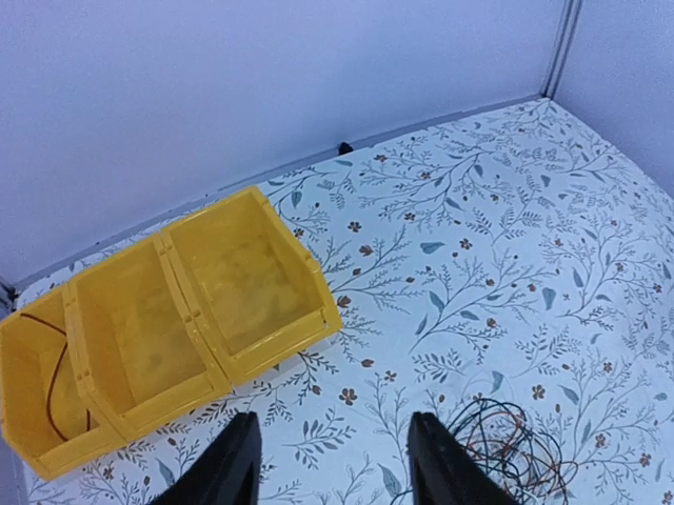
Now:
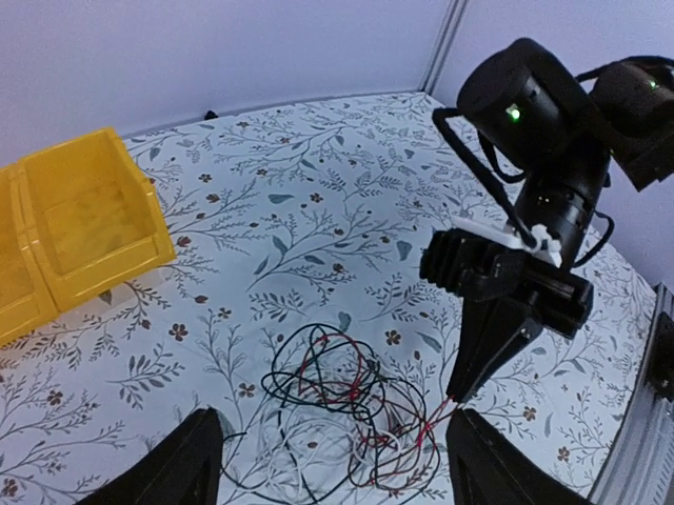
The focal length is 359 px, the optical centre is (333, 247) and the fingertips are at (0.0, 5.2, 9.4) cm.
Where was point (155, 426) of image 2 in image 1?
[329, 484]
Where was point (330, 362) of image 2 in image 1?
[484, 420]
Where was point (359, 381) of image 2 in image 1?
[509, 436]
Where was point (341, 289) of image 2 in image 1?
[495, 346]
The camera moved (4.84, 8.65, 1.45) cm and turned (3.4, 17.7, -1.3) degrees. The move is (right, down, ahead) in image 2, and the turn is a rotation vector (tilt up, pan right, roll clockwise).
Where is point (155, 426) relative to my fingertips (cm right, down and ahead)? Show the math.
Match in image 1: (329, 484)
Lens distortion: too large to triangulate
Estimated depth ≈ 23.0 cm
Right of the camera ≈ -13.8 cm
Down from the camera ≈ 13.8 cm
Offset = (right, down, depth) - fingertips = (-13.8, 13.8, 23.0) - (0.0, 5.2, 9.4) = (-13.8, 8.6, 13.6) cm
Between the fingers? no
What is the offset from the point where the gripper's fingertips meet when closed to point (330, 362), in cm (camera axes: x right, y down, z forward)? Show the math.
Match in image 1: (484, 420)
Lens distortion: too large to triangulate
Estimated depth ≈ 30.4 cm
Right of the camera ≈ -0.3 cm
Down from the camera ≈ 10.1 cm
Offset = (right, down, depth) - fingertips = (-0.3, 10.1, 30.4) - (0.0, 5.2, 9.4) = (-0.3, 4.9, 21.0) cm
Between the fingers? no
